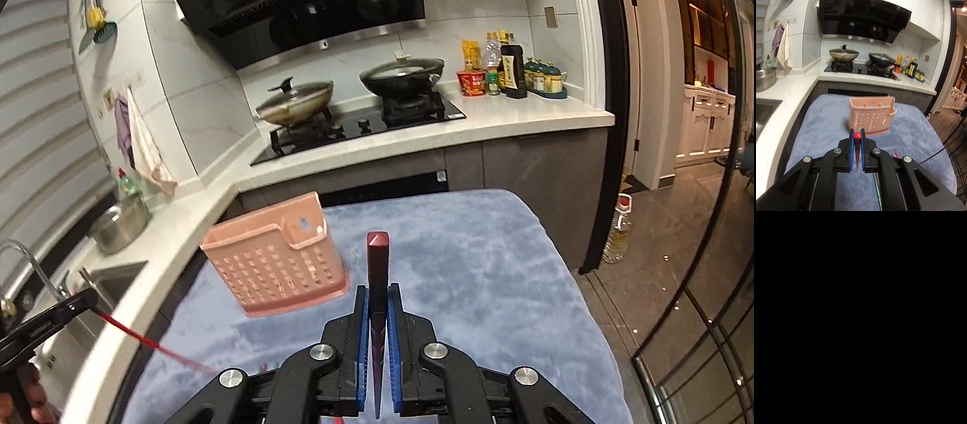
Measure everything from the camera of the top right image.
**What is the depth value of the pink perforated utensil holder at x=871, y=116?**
35.1cm or so.

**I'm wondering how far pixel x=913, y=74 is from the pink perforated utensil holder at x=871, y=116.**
I'd say 111.2cm.

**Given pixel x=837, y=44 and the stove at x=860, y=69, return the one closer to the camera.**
The stove at x=860, y=69 is in front.

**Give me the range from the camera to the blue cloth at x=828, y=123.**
It's about 42.5cm away.

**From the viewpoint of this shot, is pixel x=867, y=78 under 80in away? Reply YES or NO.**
YES

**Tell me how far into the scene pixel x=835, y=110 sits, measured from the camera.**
It's roughly 51.0cm from the lens.

